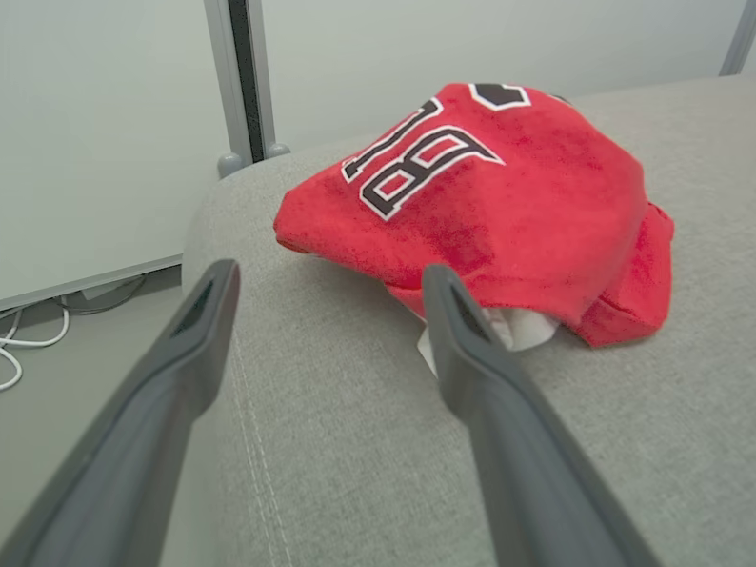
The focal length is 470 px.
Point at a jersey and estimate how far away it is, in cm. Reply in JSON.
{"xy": [491, 197], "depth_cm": 17.8}
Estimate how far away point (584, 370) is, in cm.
21.1
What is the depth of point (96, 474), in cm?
6.0
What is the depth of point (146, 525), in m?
0.063
